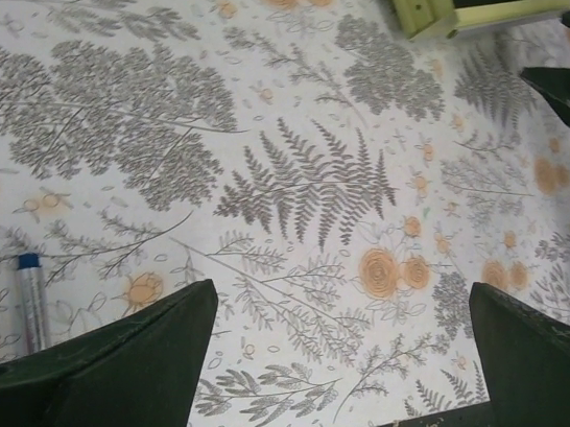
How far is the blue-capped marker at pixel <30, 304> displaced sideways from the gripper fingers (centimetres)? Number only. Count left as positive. +14.9
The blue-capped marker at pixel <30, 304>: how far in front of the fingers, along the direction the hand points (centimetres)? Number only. 2.9
